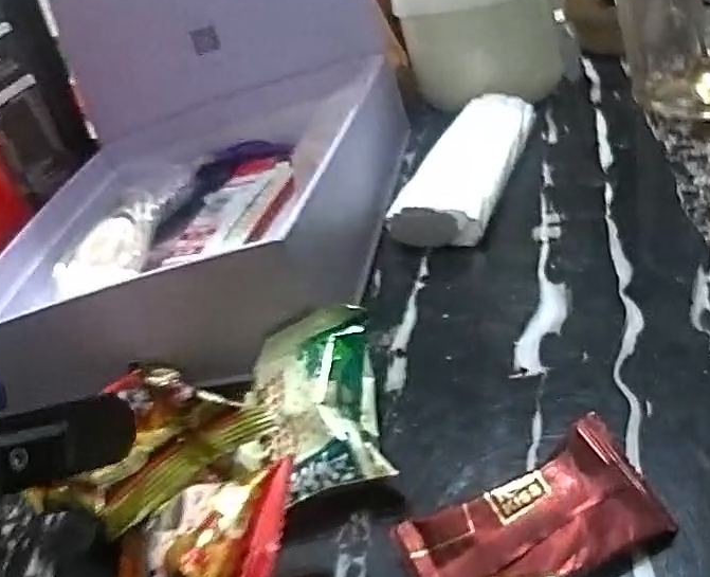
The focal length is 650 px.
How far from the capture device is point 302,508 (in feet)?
0.648

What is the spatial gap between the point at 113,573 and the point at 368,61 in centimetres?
32.0

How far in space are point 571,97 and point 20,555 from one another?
1.312 feet

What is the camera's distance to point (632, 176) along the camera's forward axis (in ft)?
0.980

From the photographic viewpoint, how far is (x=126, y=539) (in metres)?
0.173

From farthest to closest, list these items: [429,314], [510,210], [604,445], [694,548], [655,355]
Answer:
1. [510,210]
2. [429,314]
3. [655,355]
4. [604,445]
5. [694,548]

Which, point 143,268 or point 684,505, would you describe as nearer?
point 684,505

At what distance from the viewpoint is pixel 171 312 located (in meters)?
0.248

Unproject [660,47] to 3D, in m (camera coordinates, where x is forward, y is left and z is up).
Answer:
(0.321, -0.162, 0.144)

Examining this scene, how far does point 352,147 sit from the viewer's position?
11.70 inches

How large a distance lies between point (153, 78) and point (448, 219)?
0.262 meters

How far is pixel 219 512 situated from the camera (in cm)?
15.9

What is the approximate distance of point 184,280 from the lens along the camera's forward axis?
0.238m

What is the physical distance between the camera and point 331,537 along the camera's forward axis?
184 mm

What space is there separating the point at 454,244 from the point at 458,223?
1.0 centimetres

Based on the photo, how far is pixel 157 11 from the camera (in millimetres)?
404

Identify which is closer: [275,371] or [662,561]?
[662,561]

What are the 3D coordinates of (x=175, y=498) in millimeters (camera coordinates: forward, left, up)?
(172, 52, -56)

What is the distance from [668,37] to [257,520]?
0.320m

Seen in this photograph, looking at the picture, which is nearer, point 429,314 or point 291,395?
point 291,395

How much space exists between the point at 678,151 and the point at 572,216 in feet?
0.275

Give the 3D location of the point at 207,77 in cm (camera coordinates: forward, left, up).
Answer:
(42.1, 10.1, 14.6)

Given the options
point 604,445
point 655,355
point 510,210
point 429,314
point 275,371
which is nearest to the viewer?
point 604,445
